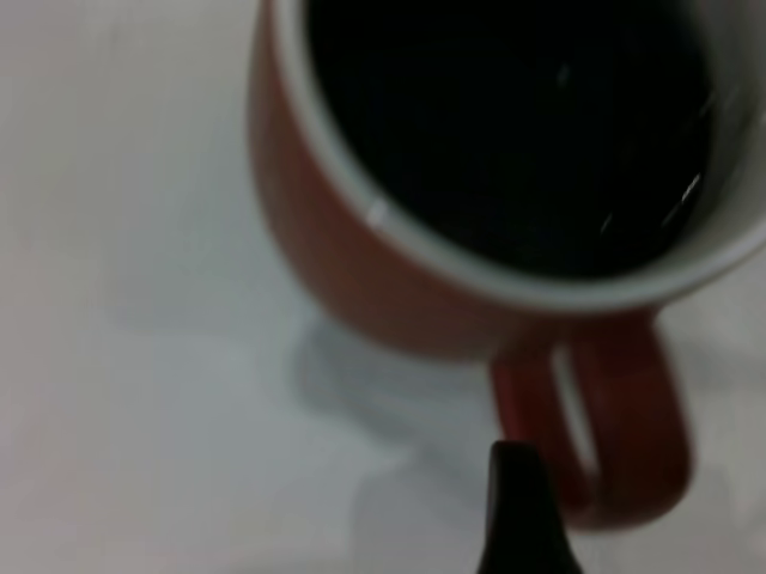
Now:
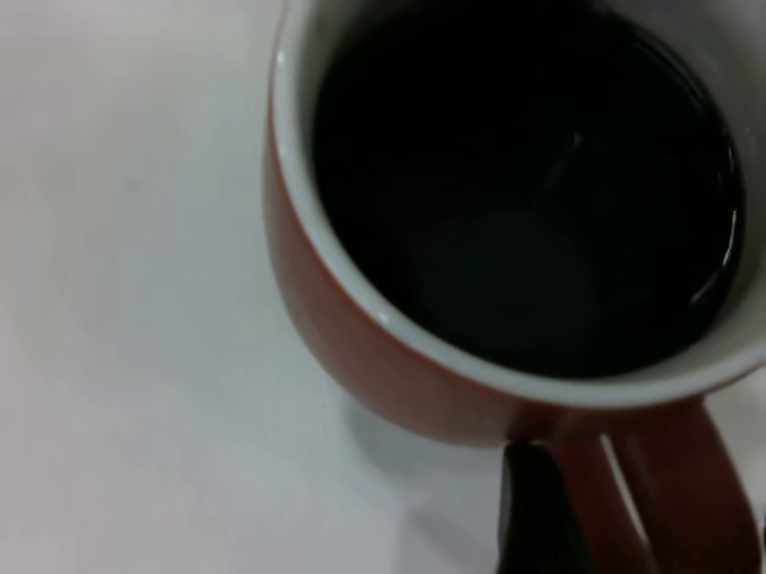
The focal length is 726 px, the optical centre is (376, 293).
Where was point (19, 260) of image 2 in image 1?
out of view
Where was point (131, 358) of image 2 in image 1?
[107, 208]
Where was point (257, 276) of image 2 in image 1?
[236, 137]
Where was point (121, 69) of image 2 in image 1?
out of view
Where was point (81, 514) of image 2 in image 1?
[54, 356]
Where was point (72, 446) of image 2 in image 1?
[46, 290]
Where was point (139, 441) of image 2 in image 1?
[114, 290]
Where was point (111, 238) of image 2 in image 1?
[90, 87]
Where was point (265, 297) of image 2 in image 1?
[243, 158]
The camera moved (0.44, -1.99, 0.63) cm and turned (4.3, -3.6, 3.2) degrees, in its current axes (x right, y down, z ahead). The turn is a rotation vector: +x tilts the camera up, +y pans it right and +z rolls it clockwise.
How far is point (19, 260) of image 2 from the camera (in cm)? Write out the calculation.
In image 1: out of view, so can't triangulate
Depth: about 18.3 cm
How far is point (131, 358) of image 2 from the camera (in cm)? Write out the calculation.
In image 1: (107, 208)
Lens distortion: small
Without the rotation = (107, 208) rotated by (-4.3, 3.6, -3.2) degrees = (156, 278)
Shift in y = 278 - 358 = -80 px
Pixels from centre = 278 - 293 = -15 px
Depth = (focal length * move down - pixels from centre * move ahead) / shift = (726 * (-1.99) - (-15) * 0.63) / (-80) = (-1444.74 - (-9.45)) / (-80) = -1435.29 / (-80) = 17.9 cm
